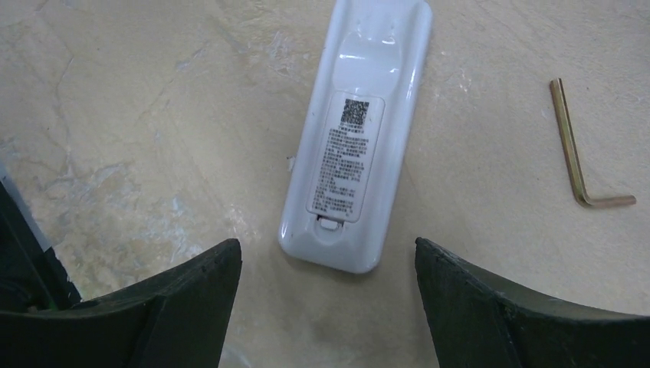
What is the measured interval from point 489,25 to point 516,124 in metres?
0.051

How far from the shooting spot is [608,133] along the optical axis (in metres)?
0.148

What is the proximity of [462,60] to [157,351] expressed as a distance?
0.169 metres

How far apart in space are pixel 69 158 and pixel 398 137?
0.634 feet

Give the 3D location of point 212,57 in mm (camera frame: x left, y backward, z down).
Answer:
(67, -187, -74)

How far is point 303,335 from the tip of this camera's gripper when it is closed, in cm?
5.0

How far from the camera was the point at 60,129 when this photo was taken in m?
0.201

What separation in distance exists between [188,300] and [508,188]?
5.51 inches

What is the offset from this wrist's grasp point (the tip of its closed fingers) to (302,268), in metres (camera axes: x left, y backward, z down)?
(0.012, -0.018, 0.014)

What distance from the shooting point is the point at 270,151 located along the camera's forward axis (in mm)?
175

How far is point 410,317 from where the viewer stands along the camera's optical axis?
0.155 m

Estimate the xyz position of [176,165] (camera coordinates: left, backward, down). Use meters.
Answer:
(0.086, -0.184, -0.013)

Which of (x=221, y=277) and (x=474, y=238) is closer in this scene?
(x=221, y=277)

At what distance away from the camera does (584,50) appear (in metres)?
0.153

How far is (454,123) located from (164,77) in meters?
0.162

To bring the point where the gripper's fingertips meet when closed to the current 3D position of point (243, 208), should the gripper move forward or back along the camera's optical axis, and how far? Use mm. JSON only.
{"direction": "forward", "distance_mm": 27}

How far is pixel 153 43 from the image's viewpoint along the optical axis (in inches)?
7.66

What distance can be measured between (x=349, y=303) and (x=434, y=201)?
64 mm

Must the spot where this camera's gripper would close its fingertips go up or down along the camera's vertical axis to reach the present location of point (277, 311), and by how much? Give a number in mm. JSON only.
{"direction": "down", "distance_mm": 36}

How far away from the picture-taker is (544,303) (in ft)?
0.254

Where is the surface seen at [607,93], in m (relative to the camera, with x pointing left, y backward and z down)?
(-0.126, -0.150, -0.043)

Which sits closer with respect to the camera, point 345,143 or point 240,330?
point 345,143

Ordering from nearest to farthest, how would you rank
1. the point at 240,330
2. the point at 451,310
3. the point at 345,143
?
the point at 451,310 < the point at 345,143 < the point at 240,330

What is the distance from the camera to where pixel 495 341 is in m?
0.075

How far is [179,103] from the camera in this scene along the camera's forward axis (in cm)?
18.8

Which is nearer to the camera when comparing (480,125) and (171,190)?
(480,125)

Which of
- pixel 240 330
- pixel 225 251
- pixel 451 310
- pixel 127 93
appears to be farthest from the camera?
pixel 127 93
